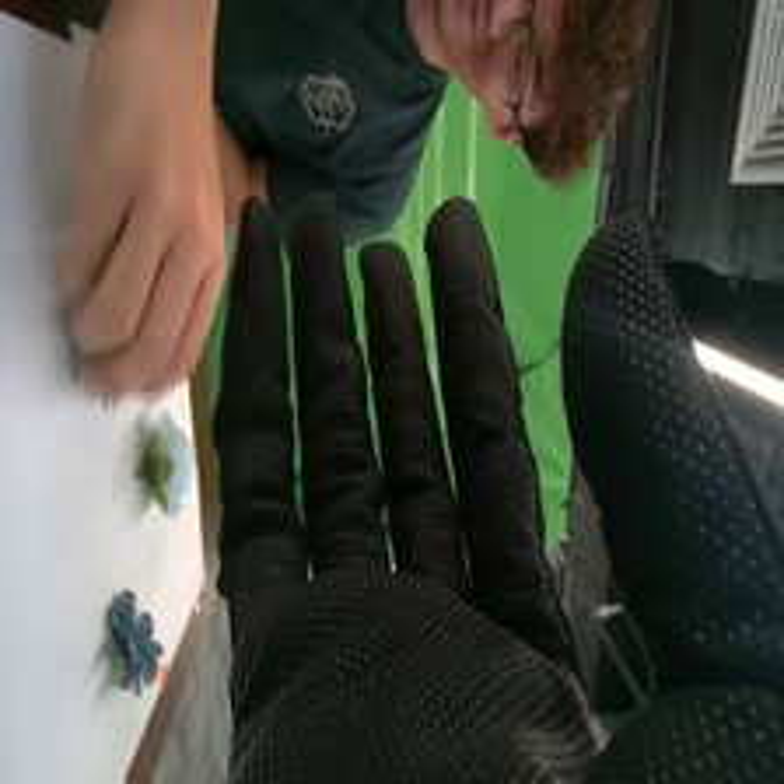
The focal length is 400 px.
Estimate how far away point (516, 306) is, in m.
1.42
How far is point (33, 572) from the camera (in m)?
0.22
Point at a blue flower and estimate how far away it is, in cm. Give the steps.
Pixel: (166, 463)
Edges: (145, 465), (190, 465)
Size in the image = 190 − 145 = 45 px
Physical size ≈ 3.6 cm
Depth = focal length × physical size ÷ size in the image = 400 × 3.6 ÷ 45 = 32.0 cm
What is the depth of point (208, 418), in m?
0.45
